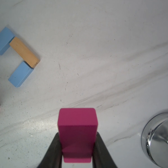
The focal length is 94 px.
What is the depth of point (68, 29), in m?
0.241
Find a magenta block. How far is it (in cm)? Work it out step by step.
Pixel: (77, 123)
Edges: (59, 135), (95, 135)
Apparent size = 95 - 59 = 36 px
Actual size ≈ 2.7 cm
Distance = focal length · actual size / apparent size = 94 · 2.7 / 36 = 7.1 cm
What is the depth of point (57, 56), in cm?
24.6
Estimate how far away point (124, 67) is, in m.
0.252
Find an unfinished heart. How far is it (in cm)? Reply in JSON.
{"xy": [1, 41], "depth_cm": 22.7}
